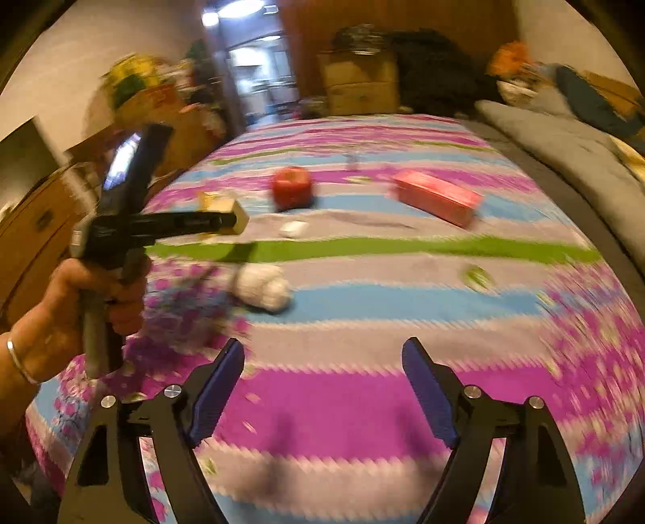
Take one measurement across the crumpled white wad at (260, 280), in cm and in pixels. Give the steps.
Physical span ≈ 4.5 cm
Endpoints: (260, 263), (260, 309)
Span in pixels = 309 − 263 = 46 px
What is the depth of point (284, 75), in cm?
331.4
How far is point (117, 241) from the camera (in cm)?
11.7
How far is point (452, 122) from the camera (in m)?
0.78
